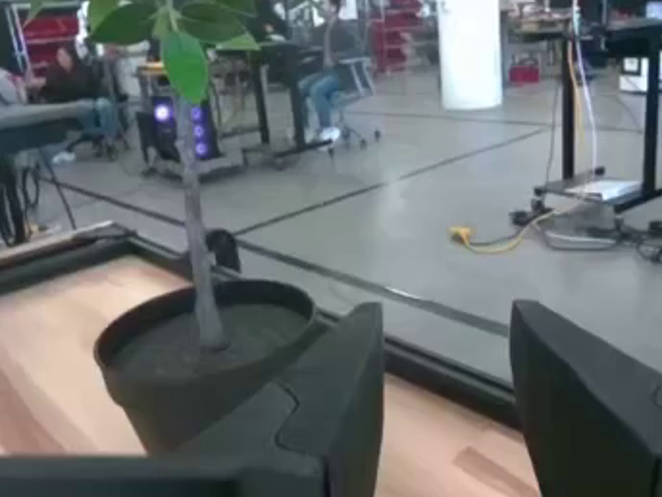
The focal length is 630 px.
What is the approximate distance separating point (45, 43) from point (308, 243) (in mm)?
1943

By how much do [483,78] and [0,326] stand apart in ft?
14.534

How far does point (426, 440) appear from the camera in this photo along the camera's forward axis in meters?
0.395

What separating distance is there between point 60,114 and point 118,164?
3.812 metres

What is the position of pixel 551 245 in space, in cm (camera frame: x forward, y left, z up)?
(287.9, -104.2, 1.4)

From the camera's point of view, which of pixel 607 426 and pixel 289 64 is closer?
pixel 607 426

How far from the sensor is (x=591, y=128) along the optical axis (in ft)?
12.151

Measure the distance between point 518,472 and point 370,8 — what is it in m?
4.846

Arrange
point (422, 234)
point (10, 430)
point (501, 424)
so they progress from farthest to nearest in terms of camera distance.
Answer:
1. point (422, 234)
2. point (10, 430)
3. point (501, 424)

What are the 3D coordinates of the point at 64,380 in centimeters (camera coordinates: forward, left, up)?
(52.6, 21.2, -10.5)

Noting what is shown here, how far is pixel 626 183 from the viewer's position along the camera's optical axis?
123.84 inches

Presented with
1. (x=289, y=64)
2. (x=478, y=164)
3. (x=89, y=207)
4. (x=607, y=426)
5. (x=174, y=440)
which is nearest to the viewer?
(x=607, y=426)

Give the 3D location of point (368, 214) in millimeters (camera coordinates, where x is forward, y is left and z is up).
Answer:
(3635, -224, 199)

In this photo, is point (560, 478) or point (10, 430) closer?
point (560, 478)

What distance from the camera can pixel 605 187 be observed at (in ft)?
10.328

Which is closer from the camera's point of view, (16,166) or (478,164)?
(16,166)

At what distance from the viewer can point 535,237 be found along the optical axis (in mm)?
3009

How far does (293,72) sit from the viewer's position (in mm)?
4699

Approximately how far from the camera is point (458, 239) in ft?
10.133

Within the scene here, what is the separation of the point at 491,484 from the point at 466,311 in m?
2.061

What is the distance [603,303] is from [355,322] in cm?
242.7

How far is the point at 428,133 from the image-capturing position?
4862 mm

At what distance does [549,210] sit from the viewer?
10.551ft
